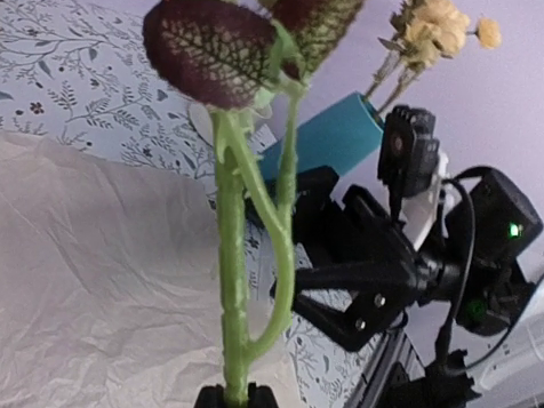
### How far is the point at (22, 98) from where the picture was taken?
approx. 327 millimetres

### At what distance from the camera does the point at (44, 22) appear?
approx. 405 millimetres

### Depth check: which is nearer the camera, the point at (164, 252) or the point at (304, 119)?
the point at (164, 252)

